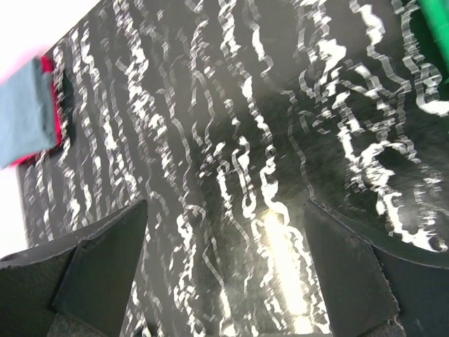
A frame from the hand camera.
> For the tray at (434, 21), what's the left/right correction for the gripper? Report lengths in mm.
Something like 226 mm right.
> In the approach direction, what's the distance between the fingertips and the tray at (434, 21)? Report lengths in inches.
9.1 in in the pointing direction.
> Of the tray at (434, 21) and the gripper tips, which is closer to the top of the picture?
The tray at (434, 21) is nearer the top of the picture than the gripper tips.
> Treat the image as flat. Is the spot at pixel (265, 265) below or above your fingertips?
The spot at pixel (265, 265) appears below the fingertips in the image.
